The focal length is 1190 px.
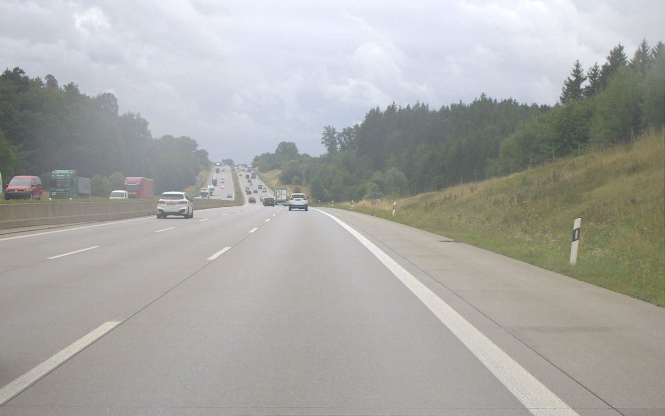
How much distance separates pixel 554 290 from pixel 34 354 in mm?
9752

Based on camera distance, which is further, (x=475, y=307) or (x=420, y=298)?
(x=420, y=298)

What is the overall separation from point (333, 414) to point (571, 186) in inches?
1953

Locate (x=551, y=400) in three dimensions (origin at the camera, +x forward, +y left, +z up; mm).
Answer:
(8836, -1651, -1455)

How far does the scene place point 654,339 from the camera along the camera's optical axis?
40.5 feet

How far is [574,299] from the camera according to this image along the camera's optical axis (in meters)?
17.0

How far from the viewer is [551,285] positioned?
19367 mm

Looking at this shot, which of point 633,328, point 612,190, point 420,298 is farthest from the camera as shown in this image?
point 612,190

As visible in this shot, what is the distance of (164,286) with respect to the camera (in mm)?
18729

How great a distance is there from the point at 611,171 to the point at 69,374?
48.7 metres

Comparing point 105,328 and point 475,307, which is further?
point 475,307

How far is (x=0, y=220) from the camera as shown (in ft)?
139

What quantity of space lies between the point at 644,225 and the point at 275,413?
1135 inches

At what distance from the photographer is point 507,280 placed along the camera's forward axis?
66.9ft

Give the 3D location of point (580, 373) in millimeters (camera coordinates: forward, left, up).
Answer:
(10009, -2109, -1423)

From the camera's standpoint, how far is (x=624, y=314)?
15.0m

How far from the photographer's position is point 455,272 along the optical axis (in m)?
22.4

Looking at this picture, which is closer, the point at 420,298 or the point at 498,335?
the point at 498,335

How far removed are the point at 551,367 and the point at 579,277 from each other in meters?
11.3

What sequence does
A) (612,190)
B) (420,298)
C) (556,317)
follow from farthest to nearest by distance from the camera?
1. (612,190)
2. (420,298)
3. (556,317)

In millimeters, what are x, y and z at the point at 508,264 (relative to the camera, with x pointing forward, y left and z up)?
(24998, -3766, -1269)

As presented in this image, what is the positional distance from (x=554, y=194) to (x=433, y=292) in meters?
39.9

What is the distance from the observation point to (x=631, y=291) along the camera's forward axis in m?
18.1
